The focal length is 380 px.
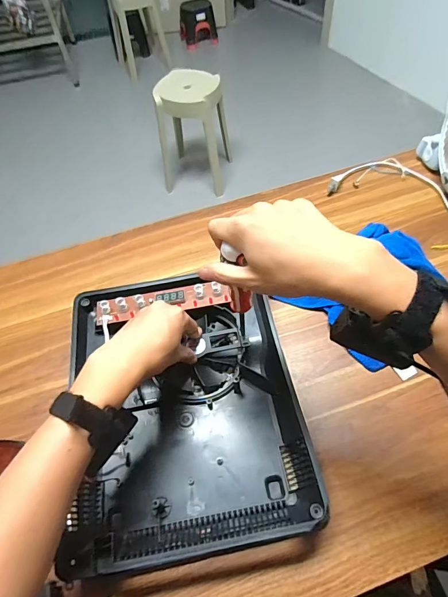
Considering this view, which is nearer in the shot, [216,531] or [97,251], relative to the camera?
[216,531]

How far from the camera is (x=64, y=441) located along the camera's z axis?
0.310m

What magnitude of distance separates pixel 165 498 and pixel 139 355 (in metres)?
0.176

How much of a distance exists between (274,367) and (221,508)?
6.87 inches

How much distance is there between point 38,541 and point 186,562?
0.187 metres

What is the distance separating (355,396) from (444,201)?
415 millimetres

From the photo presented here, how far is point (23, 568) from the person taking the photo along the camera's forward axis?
26.4cm

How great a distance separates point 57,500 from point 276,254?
258mm

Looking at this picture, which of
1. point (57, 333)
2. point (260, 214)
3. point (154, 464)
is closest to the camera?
point (260, 214)

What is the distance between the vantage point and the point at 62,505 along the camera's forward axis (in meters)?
0.297

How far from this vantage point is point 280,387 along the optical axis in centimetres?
48.1

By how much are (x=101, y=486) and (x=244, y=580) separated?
0.603ft

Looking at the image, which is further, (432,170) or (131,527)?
(432,170)

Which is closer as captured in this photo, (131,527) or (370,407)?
(131,527)

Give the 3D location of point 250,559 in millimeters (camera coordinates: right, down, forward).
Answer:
(28, 277, 402)

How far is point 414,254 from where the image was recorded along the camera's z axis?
515mm

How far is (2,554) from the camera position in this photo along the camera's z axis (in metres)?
0.258

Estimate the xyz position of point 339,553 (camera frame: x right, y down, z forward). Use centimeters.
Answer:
(12.2, 26.8, 39.7)

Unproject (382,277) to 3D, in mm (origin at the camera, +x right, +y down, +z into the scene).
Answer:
(116, -15, 276)

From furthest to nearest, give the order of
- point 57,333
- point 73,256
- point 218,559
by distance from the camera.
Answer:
point 73,256 → point 57,333 → point 218,559

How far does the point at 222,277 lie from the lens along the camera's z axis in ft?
1.138

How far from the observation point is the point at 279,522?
0.397 meters

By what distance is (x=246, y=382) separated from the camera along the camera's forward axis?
49.0 centimetres
